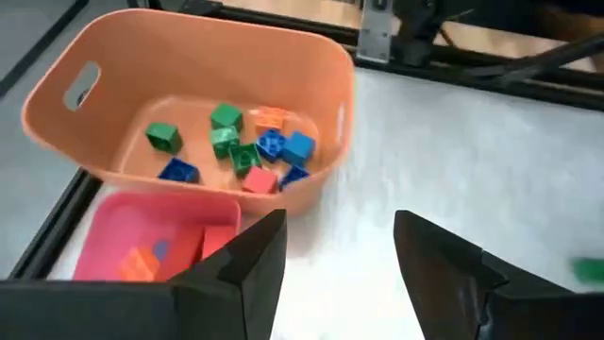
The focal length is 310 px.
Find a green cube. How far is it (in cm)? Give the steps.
Position in the image: (227, 117)
Edge pixels: (210, 115), (241, 118)
Apparent size = sqrt((241 - 210)^2 + (118 - 115)^2) = 31 px
True size: about 3.7 cm
Distance = focal length * true size / apparent size = 310 * 3.7 / 31 = 37.0 cm
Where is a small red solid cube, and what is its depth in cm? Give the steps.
Position in the image: (260, 178)
Edge pixels: (245, 177), (276, 186)
Apparent size = sqrt((276 - 245)^2 + (186 - 177)^2) = 32 px
True size: about 3.4 cm
Distance = focal length * true size / apparent size = 310 * 3.4 / 32 = 32.9 cm
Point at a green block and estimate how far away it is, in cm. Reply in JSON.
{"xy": [162, 135], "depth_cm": 34.6}
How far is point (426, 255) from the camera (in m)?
0.081
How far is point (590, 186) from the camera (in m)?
0.401
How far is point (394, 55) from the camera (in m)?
0.474
